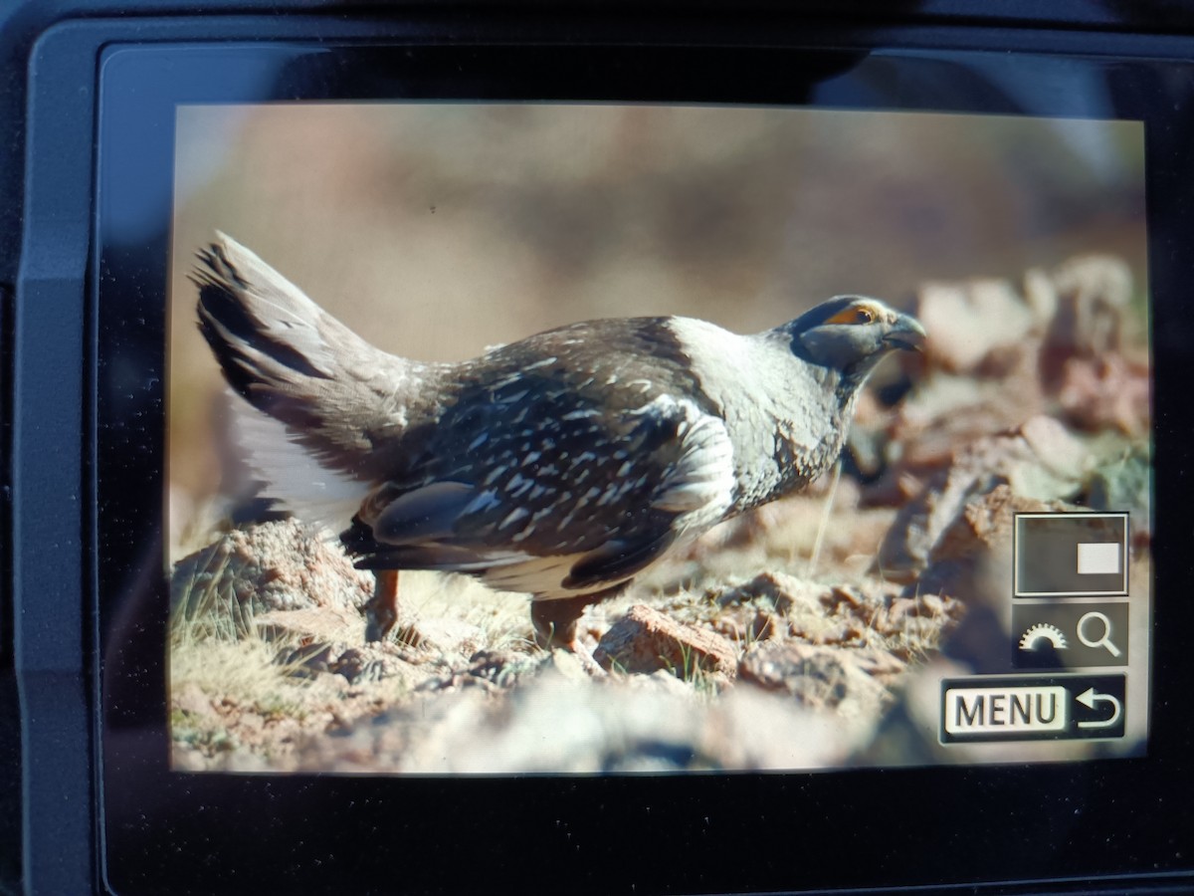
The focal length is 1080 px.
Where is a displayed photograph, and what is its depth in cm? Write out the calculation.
Pixel: (651, 440)
Opposite edges: (171, 440), (1145, 440)
Size in the image = 1145 - 171 = 974 px
True size ≈ 6.4 cm
Depth = focal length * true size / size in the image = 1080 * 6.4 / 974 = 7.1 cm
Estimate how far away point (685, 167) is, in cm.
6.9
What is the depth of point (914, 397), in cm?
7.2
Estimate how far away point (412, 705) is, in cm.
7.1
